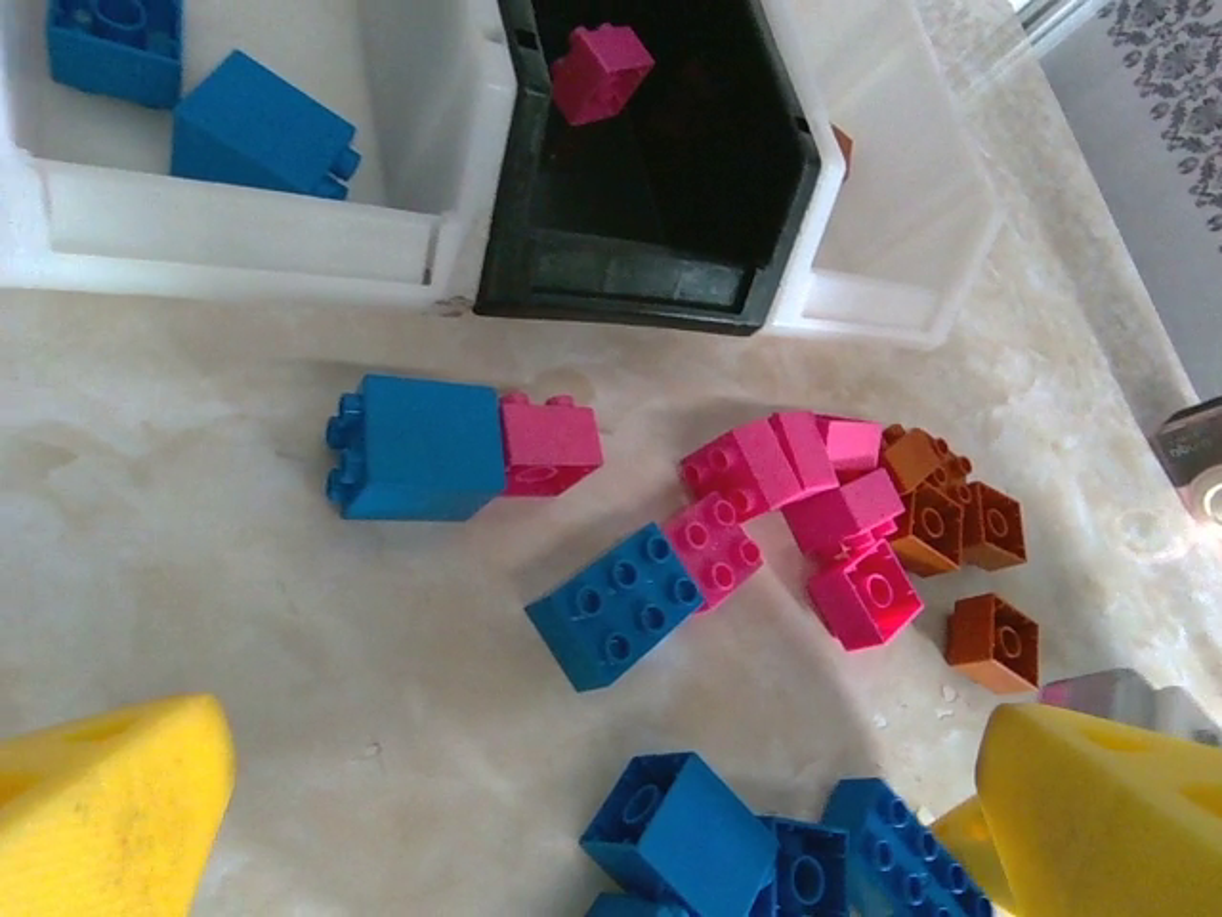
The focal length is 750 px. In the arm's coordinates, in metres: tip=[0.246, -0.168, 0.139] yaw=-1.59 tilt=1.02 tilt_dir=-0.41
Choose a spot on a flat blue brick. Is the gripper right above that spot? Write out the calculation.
Flat blue brick: at (615, 608)
Going straight down, the gripper lands at: (341, 783)
Gap right in the picture: about 0.068 m
Gap up in the picture: about 0.051 m
Picture right, in the arm's axes = (cos(yaw), sin(yaw)) = (cos(-1.59), sin(-1.59)) = (-0.019, -1.000)
Picture up, in the arm's axes = (-sin(yaw), cos(yaw)) = (1.000, -0.019)
Move = gap right * picture right + gap up * picture up = 0.068 * (-0.019, -1.000) + 0.051 * (1.000, -0.019) = (0.050, -0.069) m
Target = tip + move = (0.246, -0.168) + (0.050, -0.069) = (0.296, -0.237) m
Distance to move = sqrt(0.050^2 + (-0.069)^2) = 0.085 m
Lined up (within 0.02 m)? 0.085 >= 0.02, so no
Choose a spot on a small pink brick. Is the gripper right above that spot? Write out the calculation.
Small pink brick: at (548, 444)
Going straight down, the gripper lands at: (341, 783)
Gap right in the picture: about 0.037 m
Gap up in the picture: about 0.094 m
Picture right, in the arm's axes = (cos(yaw), sin(yaw)) = (cos(-1.59), sin(-1.59)) = (-0.019, -1.000)
Picture up, in the arm's axes = (-sin(yaw), cos(yaw)) = (1.000, -0.019)
Move = gap right * picture right + gap up * picture up = 0.037 * (-0.019, -1.000) + 0.094 * (1.000, -0.019) = (0.093, -0.039) m
Target = tip + move = (0.246, -0.168) + (0.093, -0.039) = (0.339, -0.207) m
Distance to move = sqrt(0.093^2 + (-0.039)^2) = 0.101 m
Lined up (within 0.02 m)? 0.101 >= 0.02, so no
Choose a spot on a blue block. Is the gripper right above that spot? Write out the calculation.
Blue block: at (417, 446)
Going straight down, the gripper lands at: (341, 783)
Gap right in the picture: about -0.002 m
Gap up in the picture: about 0.082 m
Picture right, in the arm's axes = (cos(yaw), sin(yaw)) = (cos(-1.59), sin(-1.59)) = (-0.019, -1.000)
Picture up, in the arm's axes = (-sin(yaw), cos(yaw)) = (1.000, -0.019)
Move = gap right * picture right + gap up * picture up = -0.002 * (-0.019, -1.000) + 0.082 * (1.000, -0.019) = (0.082, 0.000) m
Target = tip + move = (0.246, -0.168) + (0.082, 0.000) = (0.328, -0.168) m
Distance to move = sqrt(0.082^2 + 0.000^2) = 0.082 m
Lined up (within 0.02 m)? 0.082 >= 0.02, so no
